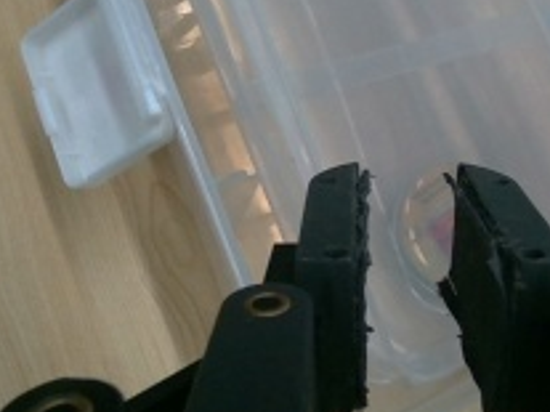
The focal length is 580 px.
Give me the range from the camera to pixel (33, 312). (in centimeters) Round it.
About 27 centimeters.
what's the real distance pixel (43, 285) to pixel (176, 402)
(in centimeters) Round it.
About 23 centimeters.
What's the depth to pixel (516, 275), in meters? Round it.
About 0.07 meters.
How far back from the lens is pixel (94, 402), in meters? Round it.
About 0.06 meters.
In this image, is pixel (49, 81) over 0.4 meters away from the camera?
No.
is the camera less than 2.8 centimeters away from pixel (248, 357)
No.
